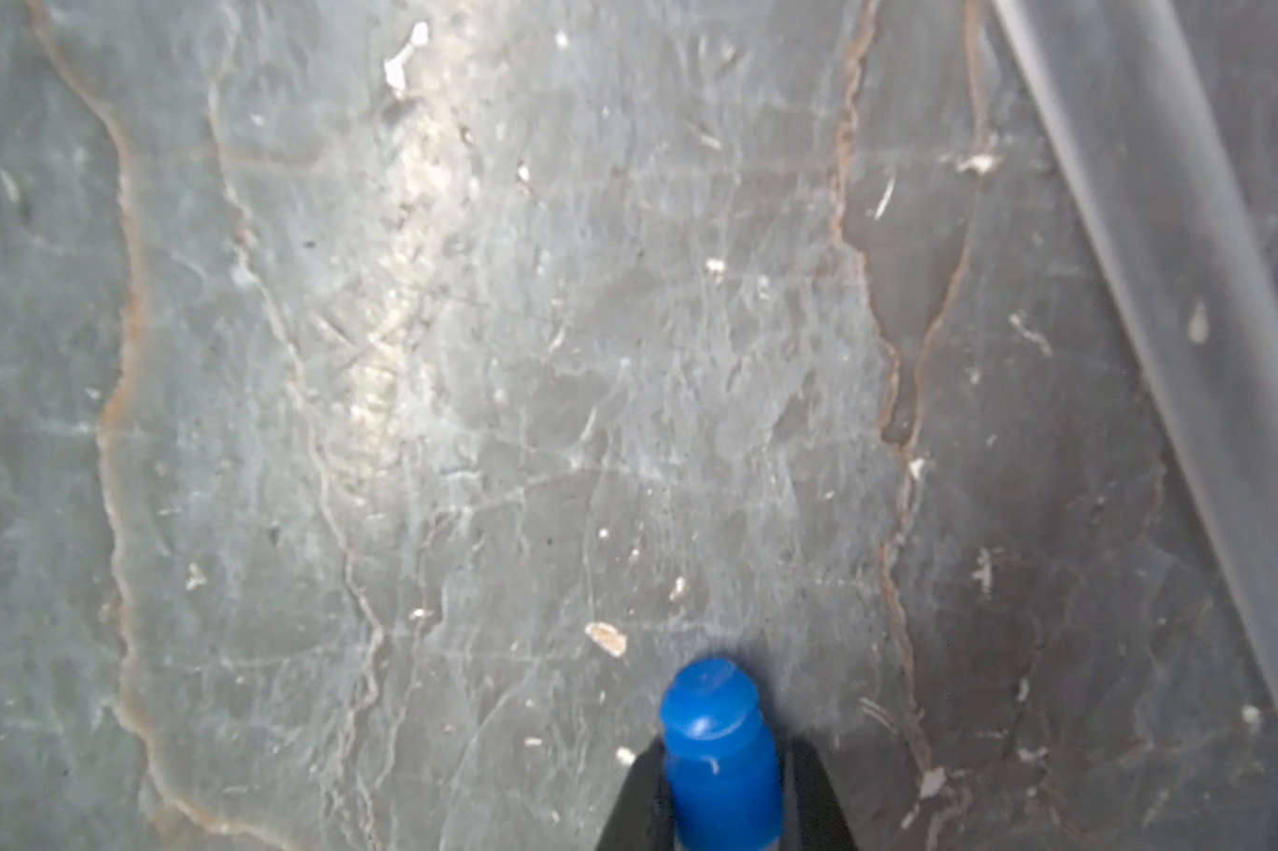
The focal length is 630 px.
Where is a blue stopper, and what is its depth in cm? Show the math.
Position in the image: (719, 739)
Endpoints: (665, 770), (776, 750)
Size in the image = √((776 - 665)² + (770 - 750)²) = 113 px
Actual size ≈ 1.6 cm
Distance = focal length · actual size / size in the image = 630 · 1.6 / 113 = 8.9 cm
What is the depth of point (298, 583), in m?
0.092
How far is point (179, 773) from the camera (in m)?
0.099
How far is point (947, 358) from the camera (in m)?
0.084
